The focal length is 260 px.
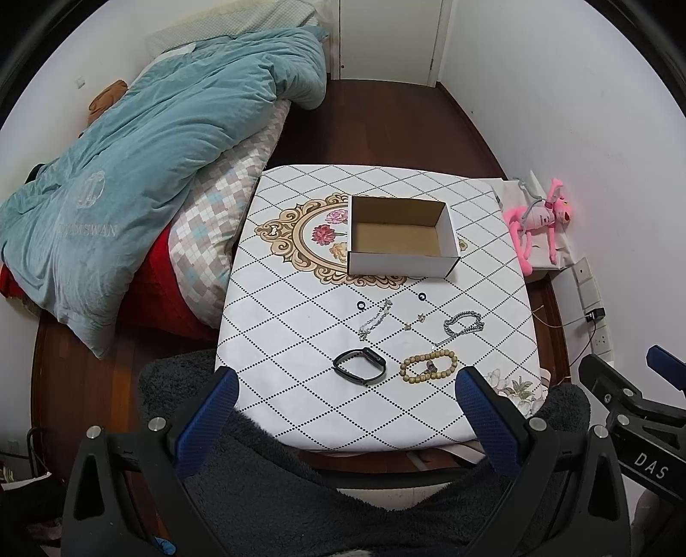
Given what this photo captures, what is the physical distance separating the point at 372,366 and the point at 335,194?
35.5 cm

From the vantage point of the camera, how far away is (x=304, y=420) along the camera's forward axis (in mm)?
352

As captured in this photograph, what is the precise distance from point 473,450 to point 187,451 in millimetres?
487

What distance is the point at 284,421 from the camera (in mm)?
350

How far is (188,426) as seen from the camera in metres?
0.065

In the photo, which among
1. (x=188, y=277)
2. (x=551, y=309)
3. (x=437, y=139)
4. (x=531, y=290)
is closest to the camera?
(x=188, y=277)

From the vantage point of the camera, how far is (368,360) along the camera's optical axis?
392 mm

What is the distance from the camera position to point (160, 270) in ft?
1.406

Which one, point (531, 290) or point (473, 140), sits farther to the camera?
point (473, 140)

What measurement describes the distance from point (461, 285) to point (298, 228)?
1.068ft

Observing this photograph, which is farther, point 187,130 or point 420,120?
point 420,120

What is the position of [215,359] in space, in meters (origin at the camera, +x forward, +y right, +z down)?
(0.392, -0.218, 0.114)

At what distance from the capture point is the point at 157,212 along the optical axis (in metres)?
0.388

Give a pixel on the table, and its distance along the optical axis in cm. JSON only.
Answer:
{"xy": [300, 386], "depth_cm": 37.4}

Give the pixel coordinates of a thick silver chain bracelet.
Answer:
[463, 324]

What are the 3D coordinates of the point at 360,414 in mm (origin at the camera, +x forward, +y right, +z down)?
(357, 23, 182)

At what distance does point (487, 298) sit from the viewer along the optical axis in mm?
437

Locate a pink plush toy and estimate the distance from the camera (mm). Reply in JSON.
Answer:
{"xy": [540, 219], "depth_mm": 762}

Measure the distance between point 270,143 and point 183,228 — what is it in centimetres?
38.5

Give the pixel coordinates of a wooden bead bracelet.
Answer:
(428, 364)

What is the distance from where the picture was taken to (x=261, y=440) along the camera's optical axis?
0.990 feet

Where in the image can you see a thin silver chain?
(376, 319)

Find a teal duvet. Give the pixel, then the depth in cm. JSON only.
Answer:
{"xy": [142, 172], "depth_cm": 34.7}
